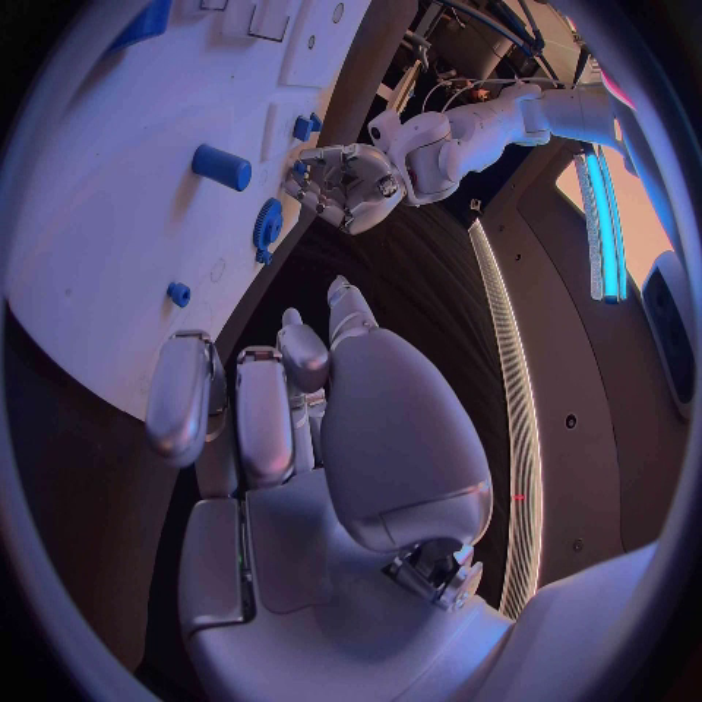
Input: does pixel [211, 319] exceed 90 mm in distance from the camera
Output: yep
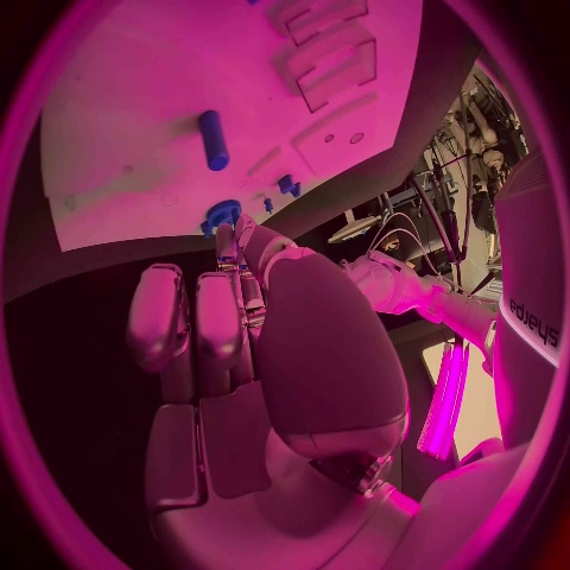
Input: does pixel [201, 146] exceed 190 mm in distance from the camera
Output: nope
